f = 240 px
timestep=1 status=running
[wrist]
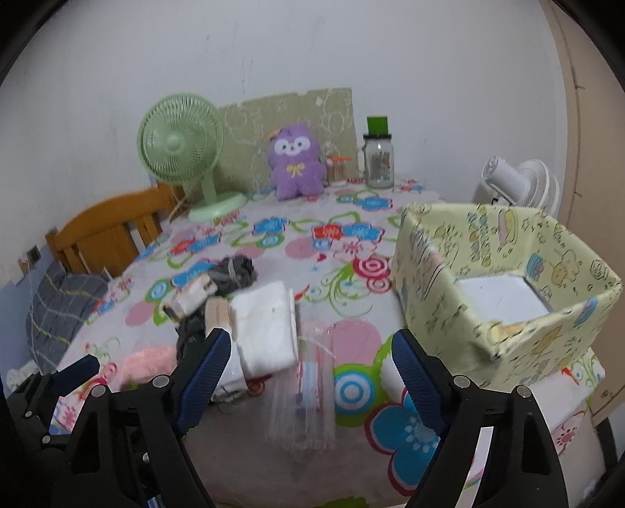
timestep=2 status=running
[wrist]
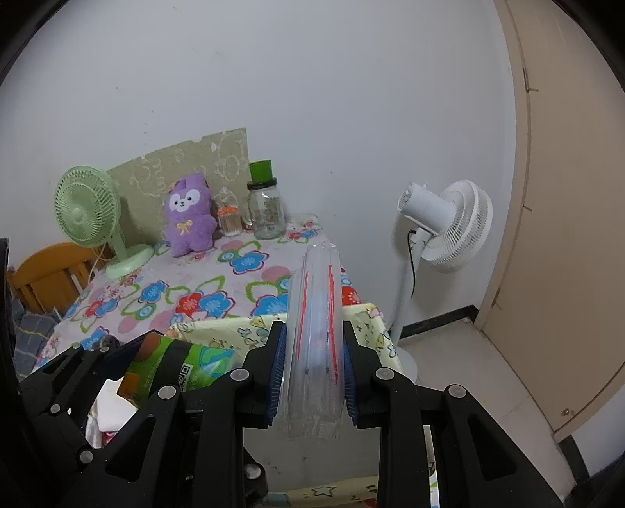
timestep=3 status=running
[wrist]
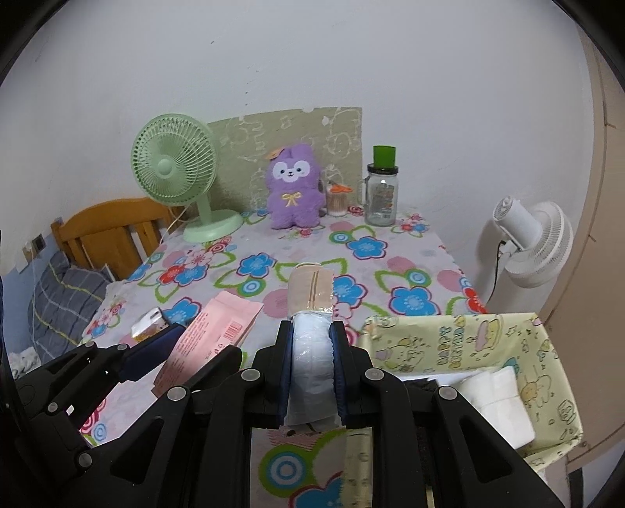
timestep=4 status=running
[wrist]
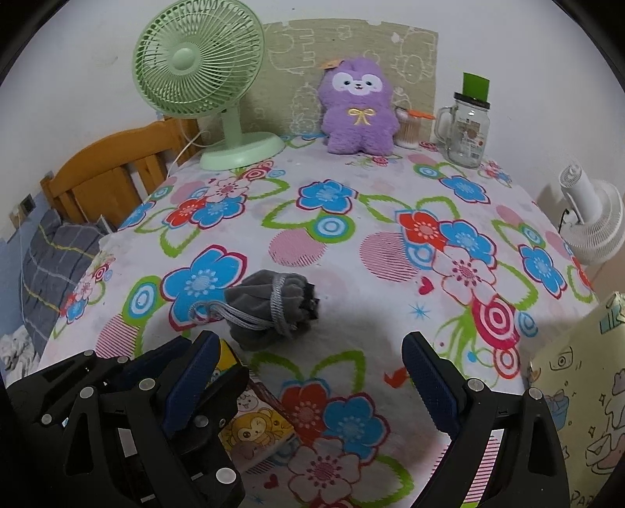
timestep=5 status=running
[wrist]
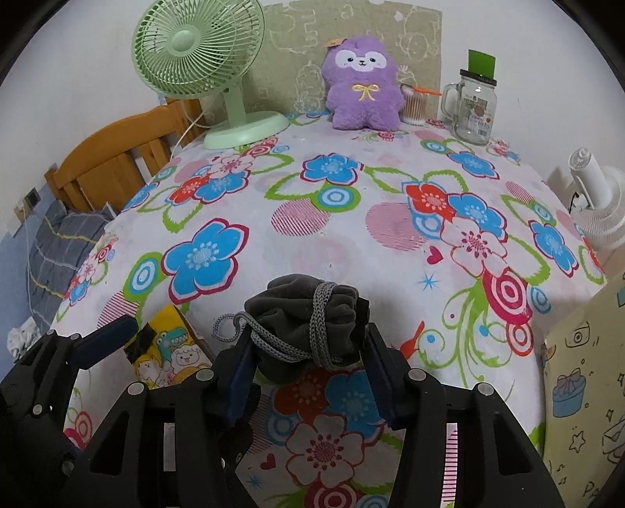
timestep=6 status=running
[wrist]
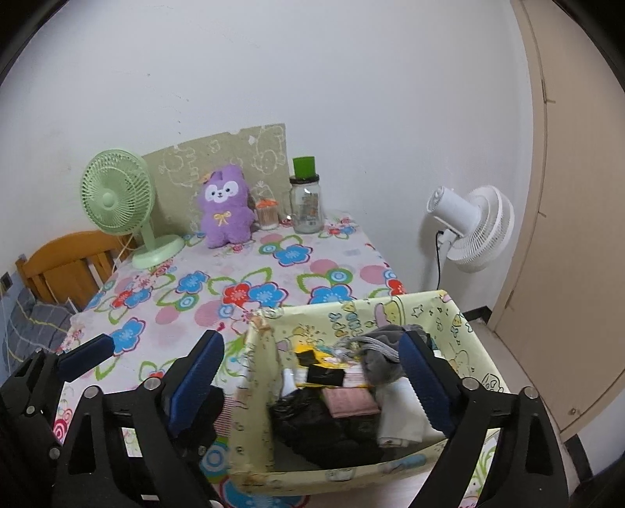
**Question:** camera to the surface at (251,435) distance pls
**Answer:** The surface at (251,435) has a depth from the camera of 12.9 cm.

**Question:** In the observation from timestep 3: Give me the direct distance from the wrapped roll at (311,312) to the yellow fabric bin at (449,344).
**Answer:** The yellow fabric bin at (449,344) lies at a distance from the wrapped roll at (311,312) of about 15.8 cm.

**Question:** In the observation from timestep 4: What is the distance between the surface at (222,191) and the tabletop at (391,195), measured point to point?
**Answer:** The distance separating the surface at (222,191) and the tabletop at (391,195) is roughly 23.2 cm.

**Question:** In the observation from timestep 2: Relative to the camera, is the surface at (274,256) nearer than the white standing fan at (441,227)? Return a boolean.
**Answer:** true

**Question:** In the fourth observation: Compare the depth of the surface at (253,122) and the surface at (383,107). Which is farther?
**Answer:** From the camera's viewpoint, the farther of the surface at (253,122) and the surface at (383,107) is the surface at (253,122).

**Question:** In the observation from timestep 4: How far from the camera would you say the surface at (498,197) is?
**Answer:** The distance from the camera to the surface at (498,197) is 28.4 cm.

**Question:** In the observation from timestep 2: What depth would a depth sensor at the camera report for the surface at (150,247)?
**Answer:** The distance between the camera and the surface at (150,247) comes out to 59.7 cm.

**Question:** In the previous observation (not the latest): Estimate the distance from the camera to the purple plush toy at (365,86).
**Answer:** Looking through the camera, the purple plush toy at (365,86) is about 30.4 cm away.

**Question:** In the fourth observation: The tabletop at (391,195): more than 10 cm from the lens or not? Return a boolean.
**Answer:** true

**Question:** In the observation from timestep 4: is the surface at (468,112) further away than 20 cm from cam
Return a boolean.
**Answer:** true

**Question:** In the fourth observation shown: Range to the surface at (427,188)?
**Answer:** Along the camera's viewing axis, the surface at (427,188) is 29.5 cm out.

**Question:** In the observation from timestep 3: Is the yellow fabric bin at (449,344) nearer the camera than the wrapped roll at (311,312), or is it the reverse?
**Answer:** Of the wrapped roll at (311,312) and the yellow fabric bin at (449,344), the one nearer the lens is the wrapped roll.

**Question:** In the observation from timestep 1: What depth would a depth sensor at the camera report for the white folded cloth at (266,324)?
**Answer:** The scene depth at the white folded cloth at (266,324) is 18.9 cm.

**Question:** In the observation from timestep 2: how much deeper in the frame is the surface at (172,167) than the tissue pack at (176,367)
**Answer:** Seen from the camera, the surface at (172,167) lies further off than the tissue pack at (176,367) by about 45.3 cm.

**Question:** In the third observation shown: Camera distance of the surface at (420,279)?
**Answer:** The surface at (420,279) sits 37.7 cm from the camera.

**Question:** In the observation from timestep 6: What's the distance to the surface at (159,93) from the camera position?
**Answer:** In camera coordinates, the surface at (159,93) has a depth of 44.7 cm.

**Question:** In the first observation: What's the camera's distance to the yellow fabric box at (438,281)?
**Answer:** From where the picture was taken, the yellow fabric box at (438,281) is about 12.4 cm away.

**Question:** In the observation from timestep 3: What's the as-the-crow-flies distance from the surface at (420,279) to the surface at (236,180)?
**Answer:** Straight-line distance, the surface at (420,279) to the surface at (236,180): 55.3 cm.

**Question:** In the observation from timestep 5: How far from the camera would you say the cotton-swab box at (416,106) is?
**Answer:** Measured from the camera, the cotton-swab box at (416,106) is 34.8 cm away.

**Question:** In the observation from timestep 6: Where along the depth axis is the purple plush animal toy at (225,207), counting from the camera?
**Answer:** From where the picture was taken, the purple plush animal toy at (225,207) is about 55.2 cm away.

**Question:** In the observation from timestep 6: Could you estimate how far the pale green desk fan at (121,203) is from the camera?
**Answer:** Measured from the camera, the pale green desk fan at (121,203) is 39.9 cm away.

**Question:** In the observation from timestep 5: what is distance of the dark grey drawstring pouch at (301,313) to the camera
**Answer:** From where the picture was taken, the dark grey drawstring pouch at (301,313) is about 10.5 cm away.

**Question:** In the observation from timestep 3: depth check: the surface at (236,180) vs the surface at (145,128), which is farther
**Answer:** Of the surface at (236,180) and the surface at (145,128), the one sitting further away is the surface at (236,180).

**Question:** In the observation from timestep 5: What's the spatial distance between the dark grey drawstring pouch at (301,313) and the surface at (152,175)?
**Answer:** The real-world distance between the dark grey drawstring pouch at (301,313) and the surface at (152,175) is approximately 73.5 cm.

